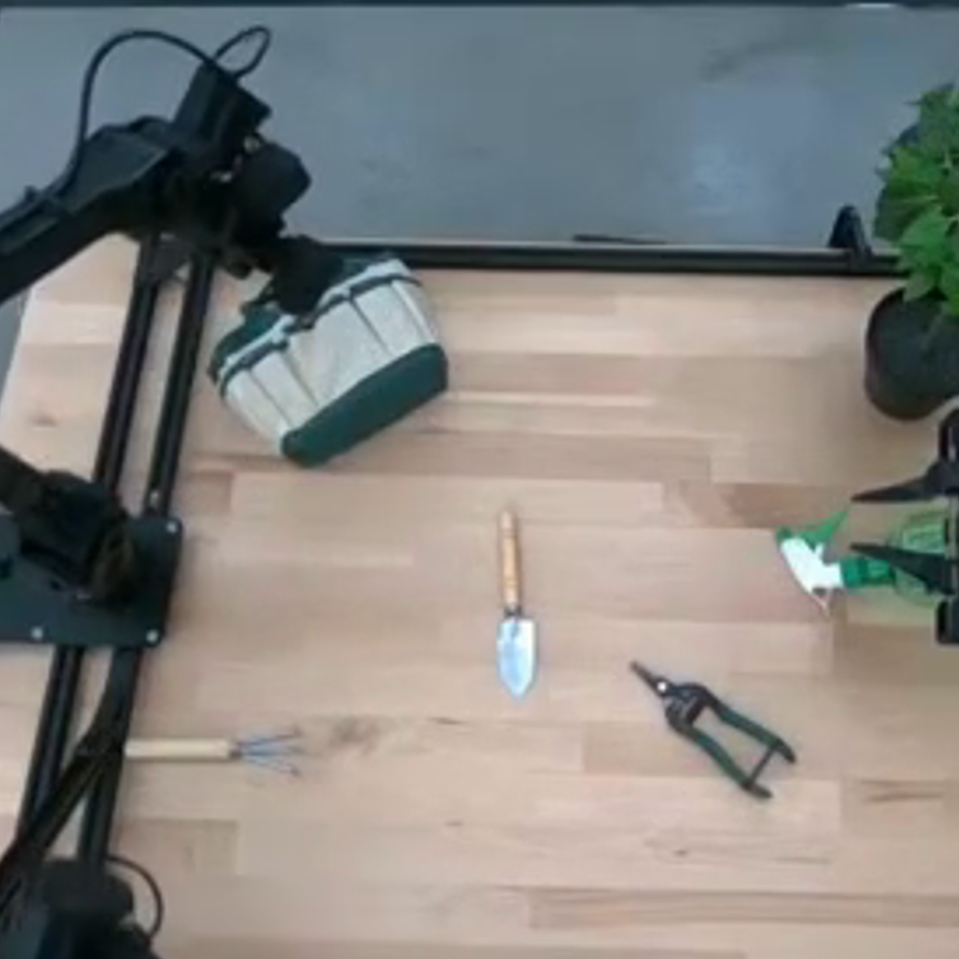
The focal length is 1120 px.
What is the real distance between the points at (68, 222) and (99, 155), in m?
0.074
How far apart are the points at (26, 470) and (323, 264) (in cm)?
28.7
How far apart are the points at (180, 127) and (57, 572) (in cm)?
39.3
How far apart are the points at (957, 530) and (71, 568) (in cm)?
74.7
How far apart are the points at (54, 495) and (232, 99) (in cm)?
34.4
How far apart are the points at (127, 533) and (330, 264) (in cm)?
28.9
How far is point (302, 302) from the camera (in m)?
0.952
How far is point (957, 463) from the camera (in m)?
0.893
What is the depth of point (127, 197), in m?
0.808
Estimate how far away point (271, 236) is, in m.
0.977
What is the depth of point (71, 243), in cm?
77.8
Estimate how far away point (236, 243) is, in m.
0.946
